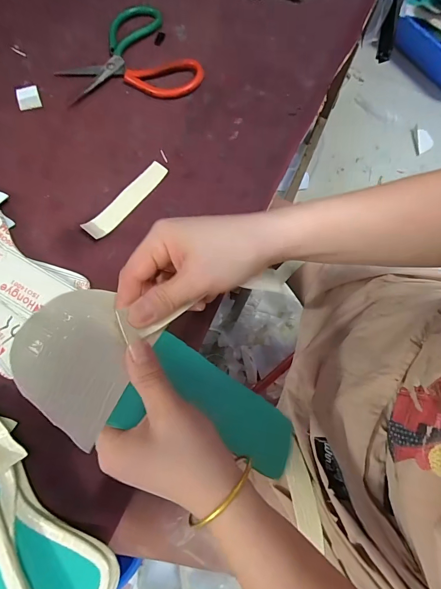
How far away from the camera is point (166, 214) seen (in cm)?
40.3

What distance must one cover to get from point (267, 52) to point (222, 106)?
10.2 cm

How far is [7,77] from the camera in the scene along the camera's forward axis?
1.515 feet

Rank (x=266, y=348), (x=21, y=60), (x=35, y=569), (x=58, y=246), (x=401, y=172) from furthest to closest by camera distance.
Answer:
(x=401, y=172)
(x=266, y=348)
(x=21, y=60)
(x=58, y=246)
(x=35, y=569)

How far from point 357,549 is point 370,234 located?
0.299 m

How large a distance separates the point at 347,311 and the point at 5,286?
16.05 inches

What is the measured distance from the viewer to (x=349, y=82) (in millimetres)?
1307

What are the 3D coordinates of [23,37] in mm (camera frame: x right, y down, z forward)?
(-277, -361, 475)

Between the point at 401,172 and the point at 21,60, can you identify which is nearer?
the point at 21,60

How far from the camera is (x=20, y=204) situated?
40.0 cm

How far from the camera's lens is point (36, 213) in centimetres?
39.6

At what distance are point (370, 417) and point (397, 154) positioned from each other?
48.81 inches

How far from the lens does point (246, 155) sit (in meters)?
0.429

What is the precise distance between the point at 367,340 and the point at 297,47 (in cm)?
40.7

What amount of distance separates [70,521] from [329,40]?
0.668 meters

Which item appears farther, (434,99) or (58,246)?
(434,99)

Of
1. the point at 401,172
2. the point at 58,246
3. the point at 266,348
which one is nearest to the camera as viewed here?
the point at 58,246

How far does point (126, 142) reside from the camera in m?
0.425

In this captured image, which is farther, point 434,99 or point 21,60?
point 434,99

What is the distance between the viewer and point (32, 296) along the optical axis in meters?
0.355

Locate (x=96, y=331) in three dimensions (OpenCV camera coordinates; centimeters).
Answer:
(-8.6, 2.5, 23.4)

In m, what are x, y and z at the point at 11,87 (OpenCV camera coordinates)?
(-0.278, -0.276, 0.451)

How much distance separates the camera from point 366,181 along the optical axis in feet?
3.981
